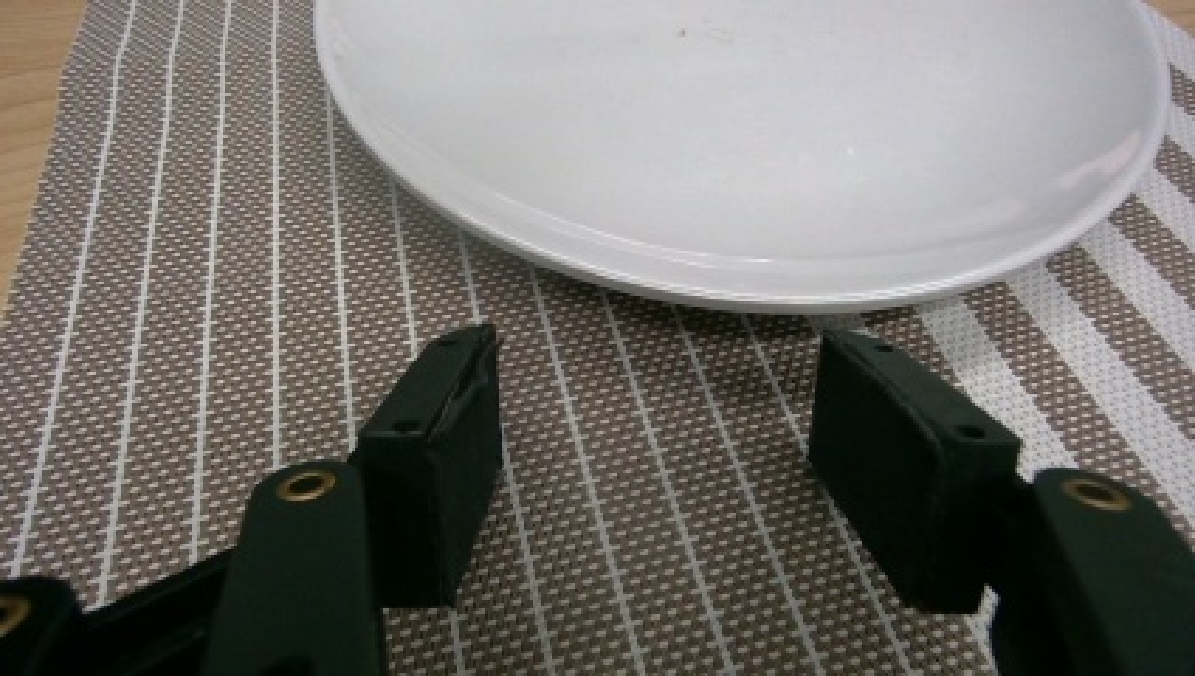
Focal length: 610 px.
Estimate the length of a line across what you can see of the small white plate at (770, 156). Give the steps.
Real span ≈ 15.2 cm
Edge pixels: (379, 156), (1151, 156)
Apparent span = 1151 − 379 = 772 px
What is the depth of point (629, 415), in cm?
11.1
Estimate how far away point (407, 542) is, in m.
0.068
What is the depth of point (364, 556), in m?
0.055
